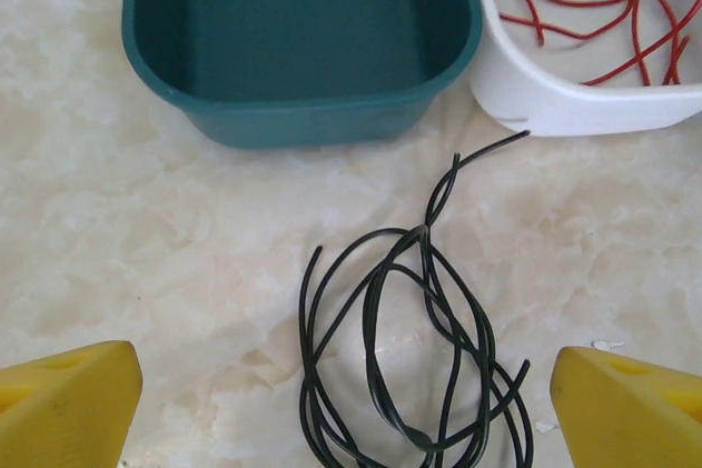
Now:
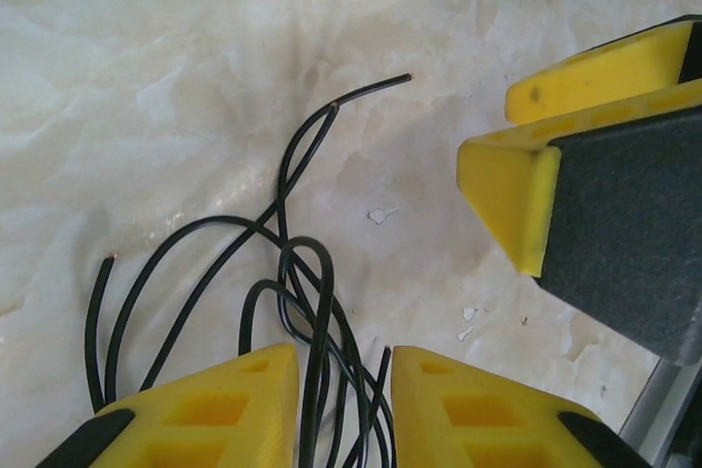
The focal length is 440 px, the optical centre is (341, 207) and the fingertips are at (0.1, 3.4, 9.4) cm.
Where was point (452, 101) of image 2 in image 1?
[688, 252]
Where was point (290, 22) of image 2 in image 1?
[530, 185]
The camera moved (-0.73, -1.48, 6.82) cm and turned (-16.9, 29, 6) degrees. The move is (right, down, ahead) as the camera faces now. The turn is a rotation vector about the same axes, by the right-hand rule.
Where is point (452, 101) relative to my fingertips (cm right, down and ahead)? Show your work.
In image 1: (688, 252)
Lens distortion: too large to triangulate
Depth by eye ≈ 22.7 cm
Right of the camera = (x - centre x) * depth / focal length = (452 - 341) * 22.7 / 440 = 5.7 cm
Down from the camera = (y - centre y) * depth / focal length = (101 - 207) * 22.7 / 440 = -5.5 cm
Offset = (right, down, depth) - fingertips = (5.7, -5.5, 22.7) - (0.1, 3.4, 9.4) = (5.6, -8.9, 13.3) cm
Would the fingertips close on that exact spot? no
